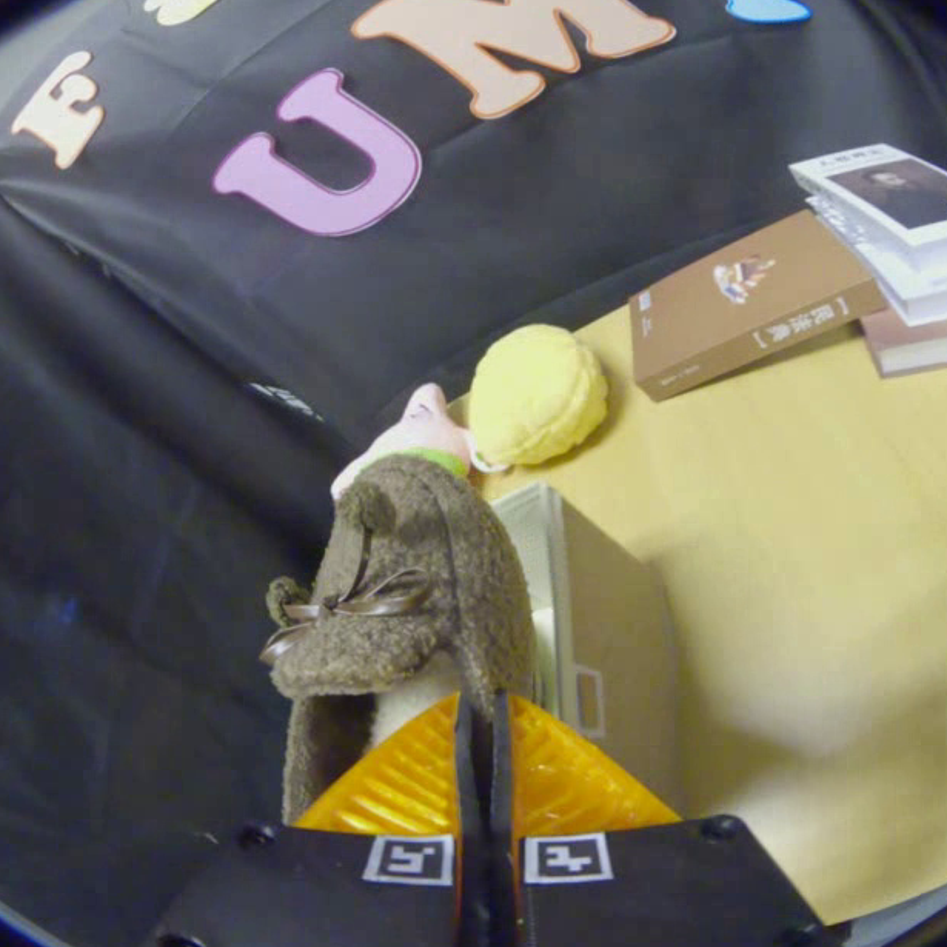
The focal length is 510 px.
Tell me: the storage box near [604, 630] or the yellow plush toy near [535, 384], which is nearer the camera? Closer: the storage box
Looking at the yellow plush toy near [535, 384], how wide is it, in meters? Just about 0.145 m.
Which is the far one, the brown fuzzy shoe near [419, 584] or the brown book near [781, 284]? The more distant is the brown book.
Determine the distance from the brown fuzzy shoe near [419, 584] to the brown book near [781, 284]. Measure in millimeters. They're about 461 mm apart.
